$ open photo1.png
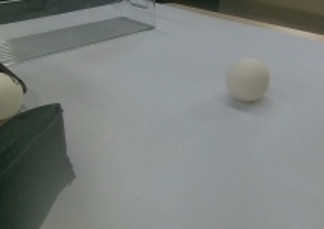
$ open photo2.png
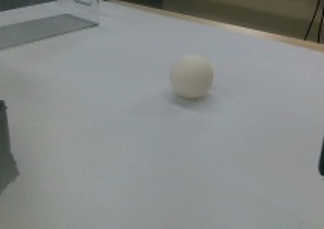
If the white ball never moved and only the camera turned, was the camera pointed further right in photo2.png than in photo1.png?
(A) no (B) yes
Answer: B
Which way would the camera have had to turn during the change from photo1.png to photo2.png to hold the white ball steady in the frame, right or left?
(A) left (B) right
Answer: A
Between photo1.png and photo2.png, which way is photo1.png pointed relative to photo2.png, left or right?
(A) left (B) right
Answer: A
